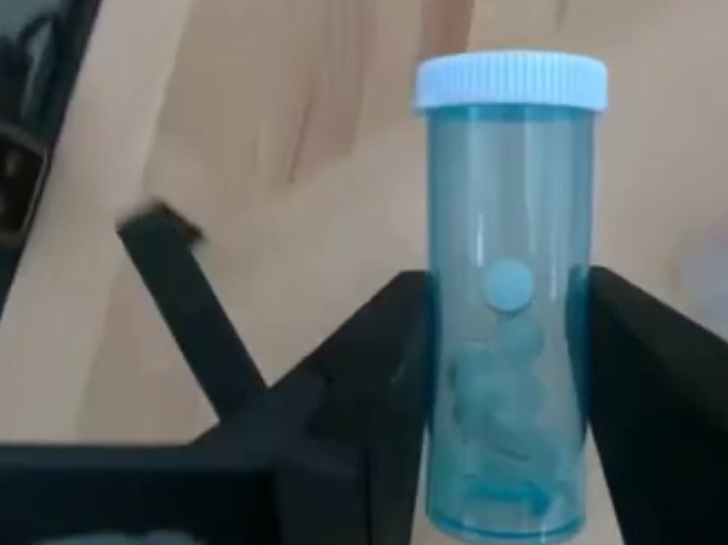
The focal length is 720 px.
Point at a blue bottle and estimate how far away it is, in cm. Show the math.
Pixel: (510, 103)
Edge pixels: (435, 300), (586, 300)
Size in the image = 586 - 435 = 151 px
True size ≈ 2.0 cm
Distance = focal length · true size / size in the image = 720 · 2.0 / 151 = 9.5 cm
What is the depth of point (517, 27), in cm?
36.0
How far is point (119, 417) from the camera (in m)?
0.300
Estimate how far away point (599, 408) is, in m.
0.091
